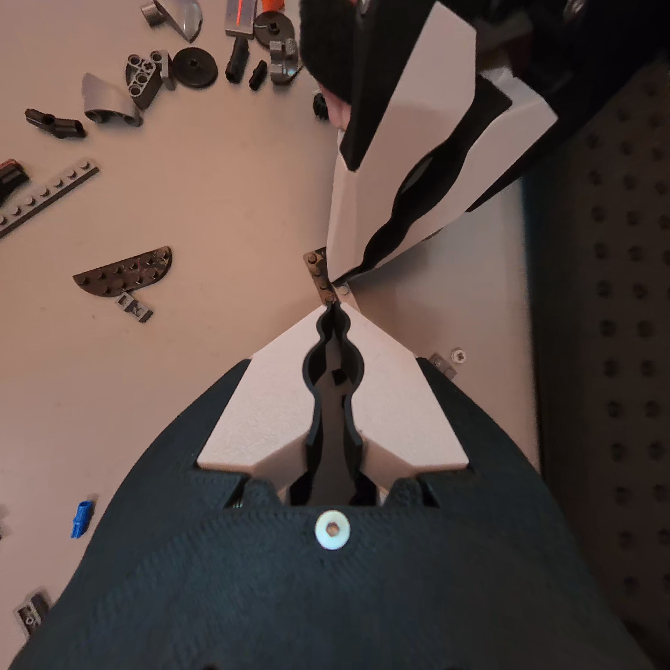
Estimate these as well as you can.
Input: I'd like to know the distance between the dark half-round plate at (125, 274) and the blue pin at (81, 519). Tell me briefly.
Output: ~11.9 centimetres
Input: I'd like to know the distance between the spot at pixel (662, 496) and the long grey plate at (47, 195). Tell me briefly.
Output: ~35.6 centimetres
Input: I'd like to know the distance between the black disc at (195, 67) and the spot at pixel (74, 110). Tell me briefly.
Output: ~7.0 centimetres
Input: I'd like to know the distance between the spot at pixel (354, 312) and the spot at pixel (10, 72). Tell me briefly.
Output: ~22.7 centimetres
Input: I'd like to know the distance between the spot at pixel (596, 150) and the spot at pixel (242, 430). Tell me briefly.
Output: ~24.0 centimetres
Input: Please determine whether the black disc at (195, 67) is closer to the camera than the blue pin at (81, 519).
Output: no
